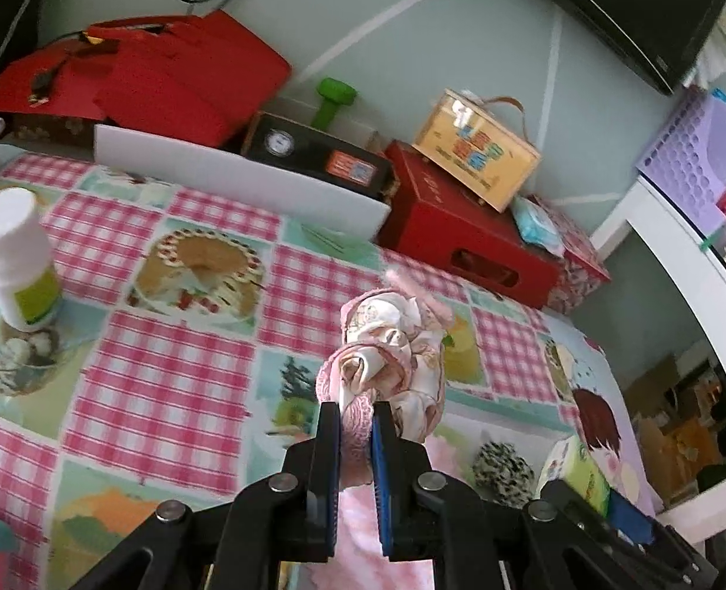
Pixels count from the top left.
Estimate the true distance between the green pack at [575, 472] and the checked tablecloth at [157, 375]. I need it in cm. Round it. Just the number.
28

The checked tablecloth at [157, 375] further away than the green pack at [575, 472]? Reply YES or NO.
YES.

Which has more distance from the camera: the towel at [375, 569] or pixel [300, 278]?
pixel [300, 278]

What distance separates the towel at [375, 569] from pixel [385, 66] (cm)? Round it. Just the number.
72

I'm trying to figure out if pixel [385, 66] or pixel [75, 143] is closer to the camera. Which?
pixel [75, 143]

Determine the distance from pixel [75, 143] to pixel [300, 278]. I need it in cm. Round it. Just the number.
51

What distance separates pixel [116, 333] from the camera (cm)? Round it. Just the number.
23

